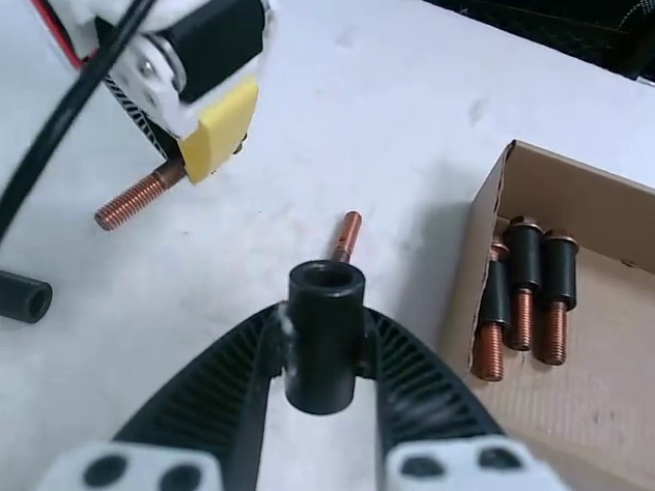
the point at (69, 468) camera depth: 73 mm
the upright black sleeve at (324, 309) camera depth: 110 mm
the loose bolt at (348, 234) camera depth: 241 mm
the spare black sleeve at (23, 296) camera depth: 193 mm
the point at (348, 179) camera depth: 273 mm
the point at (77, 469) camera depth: 72 mm
